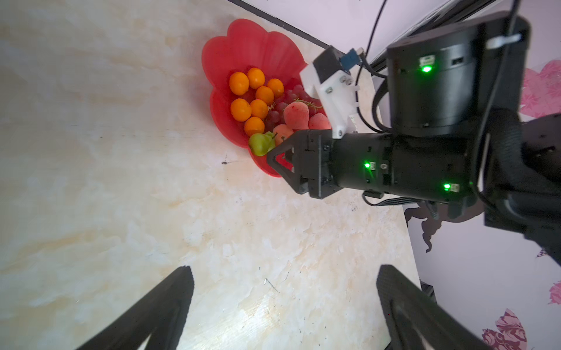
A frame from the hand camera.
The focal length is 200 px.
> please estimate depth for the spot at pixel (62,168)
About 195 millimetres.
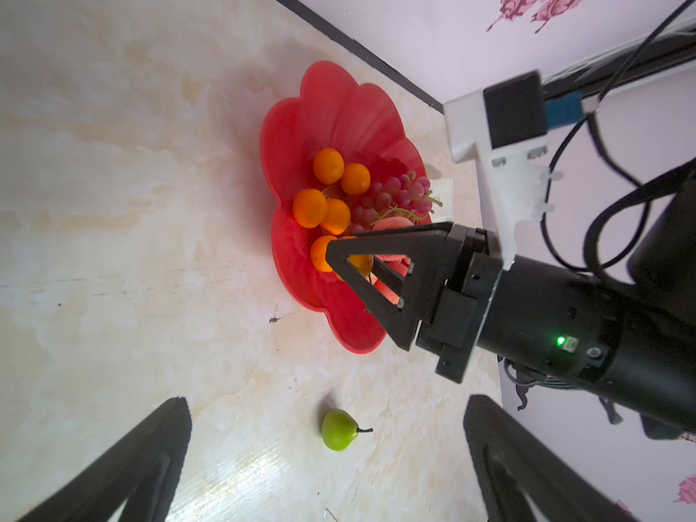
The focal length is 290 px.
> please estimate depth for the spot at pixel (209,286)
About 211 millimetres.
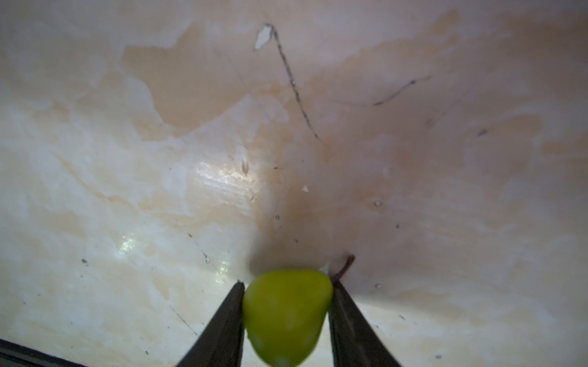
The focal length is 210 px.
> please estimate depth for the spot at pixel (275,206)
About 83 millimetres.
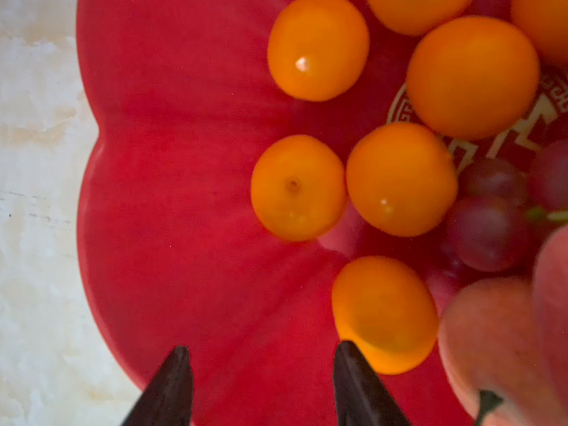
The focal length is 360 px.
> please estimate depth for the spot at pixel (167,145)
About 118 millimetres.
